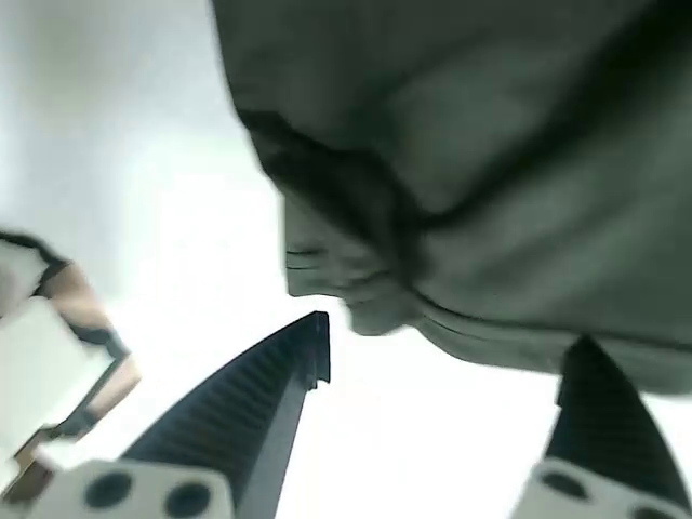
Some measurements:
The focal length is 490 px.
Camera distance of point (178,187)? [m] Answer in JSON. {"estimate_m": 0.186}
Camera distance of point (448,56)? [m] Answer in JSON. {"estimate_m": 0.140}
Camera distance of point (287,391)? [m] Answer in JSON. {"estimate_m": 0.105}
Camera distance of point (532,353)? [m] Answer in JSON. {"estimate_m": 0.178}
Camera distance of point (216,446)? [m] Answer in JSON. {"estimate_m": 0.085}
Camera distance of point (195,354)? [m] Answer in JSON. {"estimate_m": 0.228}
